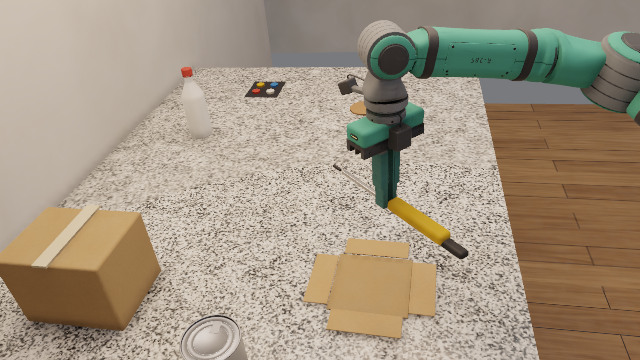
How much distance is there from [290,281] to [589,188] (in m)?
2.308

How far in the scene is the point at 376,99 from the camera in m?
0.729

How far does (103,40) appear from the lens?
1498 millimetres

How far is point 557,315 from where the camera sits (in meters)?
2.029

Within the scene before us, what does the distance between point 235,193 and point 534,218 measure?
1833mm

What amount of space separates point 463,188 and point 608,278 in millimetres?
1363

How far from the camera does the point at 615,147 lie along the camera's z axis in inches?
119.51

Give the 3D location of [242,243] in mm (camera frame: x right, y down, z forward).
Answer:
(-183, 150, 1146)

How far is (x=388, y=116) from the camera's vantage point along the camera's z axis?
74.6 centimetres

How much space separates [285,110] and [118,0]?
2.105 ft

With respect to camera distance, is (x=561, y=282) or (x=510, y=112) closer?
(x=561, y=282)

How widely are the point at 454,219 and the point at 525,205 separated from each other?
5.505 feet

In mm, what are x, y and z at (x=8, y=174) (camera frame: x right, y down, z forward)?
(-748, -13, 1167)

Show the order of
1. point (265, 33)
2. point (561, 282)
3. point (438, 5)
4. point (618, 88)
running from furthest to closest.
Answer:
point (438, 5) → point (265, 33) → point (561, 282) → point (618, 88)

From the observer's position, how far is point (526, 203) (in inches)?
104.31

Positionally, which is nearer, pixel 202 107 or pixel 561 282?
pixel 202 107

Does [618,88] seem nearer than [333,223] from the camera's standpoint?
Yes

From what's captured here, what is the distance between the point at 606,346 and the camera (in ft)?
6.208

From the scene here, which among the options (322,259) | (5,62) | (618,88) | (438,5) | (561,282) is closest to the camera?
(618,88)

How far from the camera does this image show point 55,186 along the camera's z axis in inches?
52.03

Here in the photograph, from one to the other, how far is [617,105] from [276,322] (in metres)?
0.700

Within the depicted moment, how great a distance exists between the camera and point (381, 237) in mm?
1126

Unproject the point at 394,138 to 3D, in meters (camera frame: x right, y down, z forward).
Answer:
(0.116, -0.065, 0.757)
